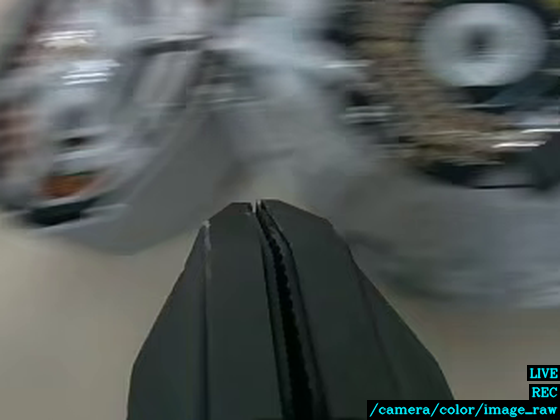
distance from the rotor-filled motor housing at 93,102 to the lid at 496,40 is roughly 8.5 centimetres
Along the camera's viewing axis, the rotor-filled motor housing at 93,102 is 14.6 centimetres out.
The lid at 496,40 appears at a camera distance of 11.5 centimetres.
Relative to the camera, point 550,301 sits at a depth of 10.2 centimetres.
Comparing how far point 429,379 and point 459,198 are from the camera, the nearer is point 429,379.
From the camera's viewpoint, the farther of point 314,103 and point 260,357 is point 314,103.
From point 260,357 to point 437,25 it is 7.6 centimetres.
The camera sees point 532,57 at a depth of 11.2 centimetres.
